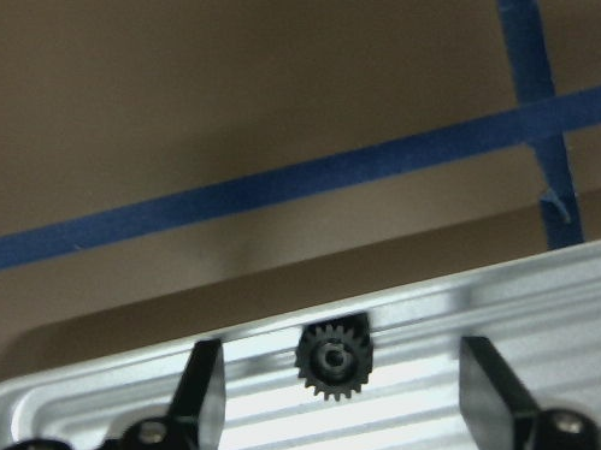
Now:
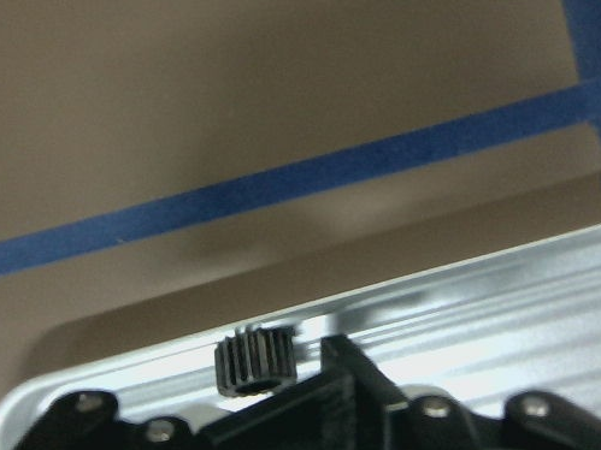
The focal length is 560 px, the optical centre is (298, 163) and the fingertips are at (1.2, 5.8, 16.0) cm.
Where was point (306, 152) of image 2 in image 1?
[257, 166]
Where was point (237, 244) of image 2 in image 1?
[191, 256]
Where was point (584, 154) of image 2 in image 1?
[523, 174]
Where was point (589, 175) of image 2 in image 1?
[527, 194]
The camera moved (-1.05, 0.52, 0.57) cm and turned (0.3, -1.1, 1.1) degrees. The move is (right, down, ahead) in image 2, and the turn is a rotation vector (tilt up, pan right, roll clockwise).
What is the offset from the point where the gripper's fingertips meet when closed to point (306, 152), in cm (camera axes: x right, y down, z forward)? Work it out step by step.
In image 1: (257, 166)
Lens distortion: small
With the camera's turn undone = (257, 166) rotated by (-0.3, 1.1, -1.1) degrees = (268, 170)
Shift in x = 268 − 306 = -38 px
Pixels from centre = 268 − 298 = -30 px
Depth = (focal length × move right − pixels from centre × move ahead) ÷ shift = (560 × (-1.05) − (-30) × 0.57) ÷ (-38) = (-588 − (-17.1)) ÷ (-38) = -570.9 ÷ (-38) = 15.0 cm
Right of the camera = (x − centre x) × depth ÷ focal length = (306 − 298) × 15.0 ÷ 560 = 0.2 cm
Down from the camera = (y − centre y) × depth ÷ focal length = (152 − 163) × 15.0 ÷ 560 = -0.3 cm
Offset = (right, down, depth) − fingertips = (0.2, -0.3, 15.0) − (1.2, 5.8, 16.0) = (-1.0, -6.1, -1.0) cm
Between the fingers? no
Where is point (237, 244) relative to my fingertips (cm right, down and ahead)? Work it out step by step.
In image 1: (191, 256)
Lens distortion: small
With the camera's turn undone = (191, 256) rotated by (-0.3, 1.1, -1.1) degrees = (204, 261)
Shift in x = 204 − 237 = -33 px
Pixels from centre = 204 − 298 = -94 px
Depth = (focal length × move right − pixels from centre × move ahead) ÷ shift = (560 × (-1.05) − (-94) × 0.57) ÷ (-33) = (-588 − (-53.58)) ÷ (-33) = -534.42 ÷ (-33) = 16.2 cm
Right of the camera = (x − centre x) × depth ÷ focal length = (237 − 298) × 16.2 ÷ 560 = -1.8 cm
Down from the camera = (y − centre y) × depth ÷ focal length = (244 − 163) × 16.2 ÷ 560 = 2.3 cm
Offset = (right, down, depth) − fingertips = (-1.8, 2.3, 16.2) − (1.2, 5.8, 16.0) = (-3.0, -3.5, 0.2) cm
Between the fingers? no
